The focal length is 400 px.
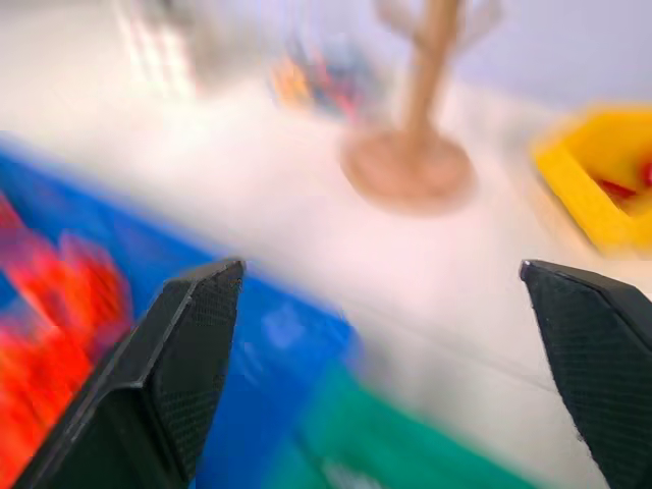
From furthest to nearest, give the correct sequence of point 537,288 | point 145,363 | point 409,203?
point 409,203 → point 537,288 → point 145,363

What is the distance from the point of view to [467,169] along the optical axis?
37.9cm

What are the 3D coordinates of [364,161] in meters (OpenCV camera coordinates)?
(0.041, -0.078, 0.379)

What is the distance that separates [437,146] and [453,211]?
0.09 metres

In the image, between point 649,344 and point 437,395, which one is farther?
point 437,395

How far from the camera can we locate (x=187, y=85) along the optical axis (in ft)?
1.55

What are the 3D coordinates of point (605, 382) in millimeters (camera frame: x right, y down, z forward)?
(51, 25, 71)

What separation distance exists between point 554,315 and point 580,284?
0.01 m

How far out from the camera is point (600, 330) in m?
0.07

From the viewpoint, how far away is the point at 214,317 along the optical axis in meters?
0.08

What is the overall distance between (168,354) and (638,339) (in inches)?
2.93

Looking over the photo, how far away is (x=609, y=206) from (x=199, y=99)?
1.382 feet

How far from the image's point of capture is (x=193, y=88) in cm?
47.0

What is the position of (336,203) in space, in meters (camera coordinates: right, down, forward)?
(0.014, -0.035, 0.347)

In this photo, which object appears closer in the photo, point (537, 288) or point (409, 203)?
point (537, 288)

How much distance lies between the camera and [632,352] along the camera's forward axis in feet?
0.21

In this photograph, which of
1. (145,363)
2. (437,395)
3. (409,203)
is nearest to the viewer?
(145,363)

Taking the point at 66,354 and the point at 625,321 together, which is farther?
the point at 66,354

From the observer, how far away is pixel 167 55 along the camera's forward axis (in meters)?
0.49

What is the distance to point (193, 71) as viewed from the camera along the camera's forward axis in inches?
19.29

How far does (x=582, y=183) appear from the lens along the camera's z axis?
338mm
